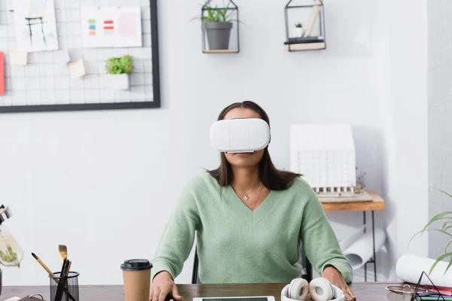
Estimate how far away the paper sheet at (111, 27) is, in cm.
311.1
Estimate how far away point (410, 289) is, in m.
1.608
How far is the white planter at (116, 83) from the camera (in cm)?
307.4
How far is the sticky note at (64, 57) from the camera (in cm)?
313.7
